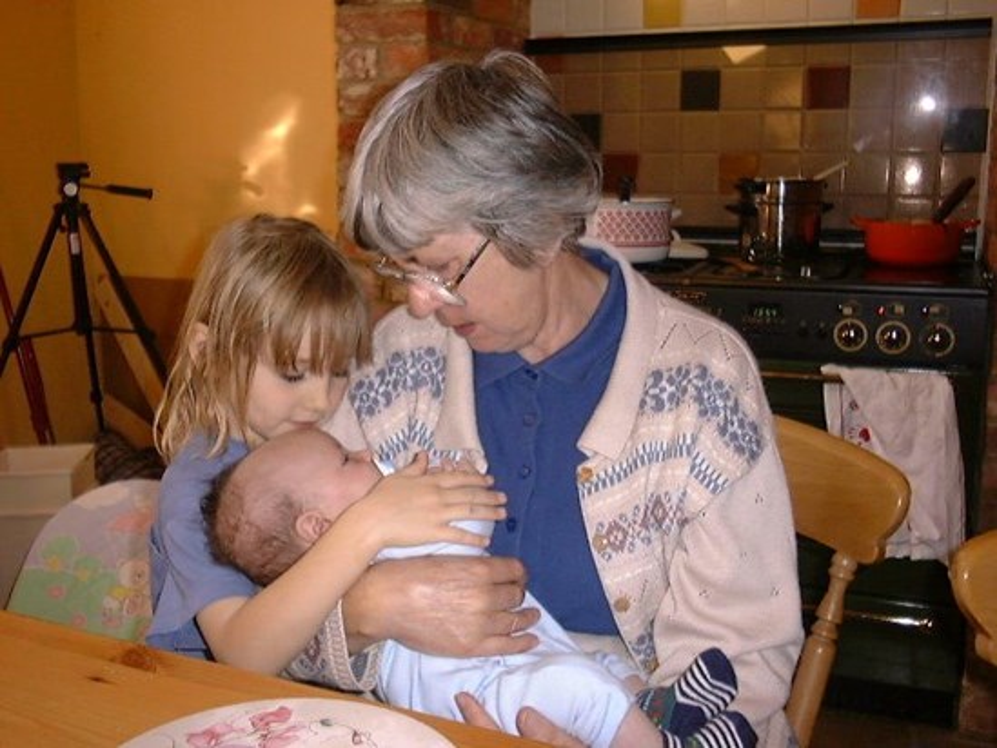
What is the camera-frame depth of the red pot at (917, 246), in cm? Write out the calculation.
Opposite edges: (857, 224), (976, 226)
Real size parallel to the image plane ≈ 28.6 cm
Size in pixels = √((976 − 857)² + (226 − 224)²) = 119 px
Focal length ≈ 1060 px
Depth = focal length × real size ÷ size in pixels = 1060 × 28.6 ÷ 119 = 254.8 cm
